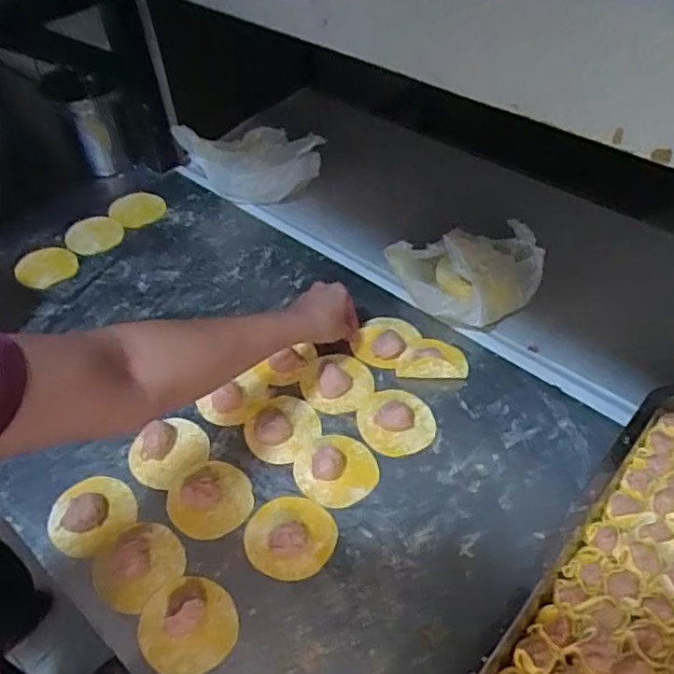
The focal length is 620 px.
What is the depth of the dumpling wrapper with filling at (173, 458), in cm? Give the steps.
Opposite edges: (133, 476), (199, 426)
Physical span: about 8.6 cm
Span in pixels = sqrt((199 - 133)^2 + (476 - 426)^2) = 83 px
Distance from the camera = focal length * physical span / span in pixels = 620 * 8.6 / 83 = 64.2 cm
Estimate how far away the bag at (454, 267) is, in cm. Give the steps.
Opposite edges: (400, 283), (545, 252)
Physical span: about 17.6 cm
Span in pixels = sqrt((545 - 400)^2 + (283 - 252)^2) = 148 px
Distance from the camera = focal length * physical span / span in pixels = 620 * 17.6 / 148 = 73.7 cm
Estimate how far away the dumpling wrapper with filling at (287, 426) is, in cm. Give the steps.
Opposite edges: (254, 455), (307, 403)
Physical span: about 7.9 cm
Span in pixels = sqrt((307 - 254)^2 + (455 - 403)^2) = 74 px
Distance from the camera = focal length * physical span / span in pixels = 620 * 7.9 / 74 = 66.2 cm
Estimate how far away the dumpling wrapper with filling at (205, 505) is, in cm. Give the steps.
Opposite edges: (166, 501), (254, 501)
Physical span: about 8.6 cm
Span in pixels = 254 - 166 = 88 px
Distance from the camera = focal length * physical span / span in pixels = 620 * 8.6 / 88 = 60.6 cm
